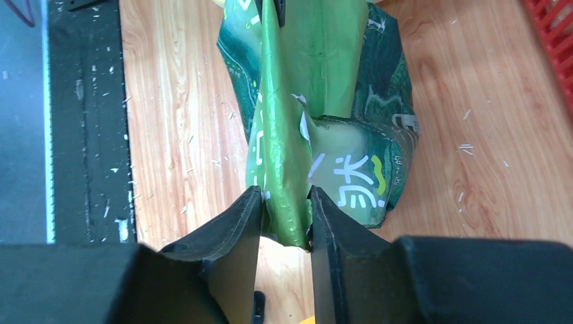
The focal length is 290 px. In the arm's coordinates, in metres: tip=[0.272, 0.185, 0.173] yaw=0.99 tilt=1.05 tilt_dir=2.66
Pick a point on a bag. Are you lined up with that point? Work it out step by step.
Bag: pixel (338, 81)
Going straight down, the gripper lands at: (308, 201)
Offset right in the picture ≈ 0.036 m
Offset up in the picture ≈ 0.065 m
Picture right, in the arm's axes = (cos(yaw), sin(yaw)) = (cos(0.99), sin(0.99)) = (0.549, 0.836)
Picture up, in the arm's axes = (-sin(yaw), cos(yaw)) = (-0.836, 0.549)
Move = offset right × picture right + offset up × picture up = 0.036 × (0.549, 0.836) + 0.065 × (-0.836, 0.549) = (-0.035, 0.066) m
New position = tip + move = (0.272, 0.185) + (-0.035, 0.066) = (0.237, 0.251) m
Distance to move = √((-0.035)² + 0.066²) = 0.075 m
Lined up (within 0.02 m)? 0.075 ≥ 0.02, so no
